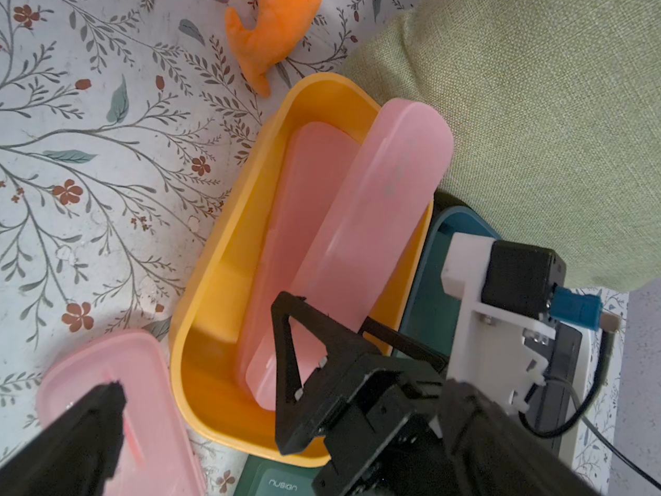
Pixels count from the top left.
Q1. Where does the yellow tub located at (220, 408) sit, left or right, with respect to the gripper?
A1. left

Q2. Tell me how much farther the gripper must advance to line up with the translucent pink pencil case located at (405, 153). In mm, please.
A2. About 147 millimeters along the axis.

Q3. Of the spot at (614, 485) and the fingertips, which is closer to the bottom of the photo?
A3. The spot at (614, 485) is closer to the bottom edge than the fingertips.

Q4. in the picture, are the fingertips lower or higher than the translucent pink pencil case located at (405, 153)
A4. In the picture, the fingertips appear lower than the translucent pink pencil case located at (405, 153).

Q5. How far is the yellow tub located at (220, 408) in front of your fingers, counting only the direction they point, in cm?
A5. 8.4 centimeters ahead.

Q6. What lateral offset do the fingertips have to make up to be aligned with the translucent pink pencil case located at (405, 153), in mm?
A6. From here, 71 millimeters to the right.

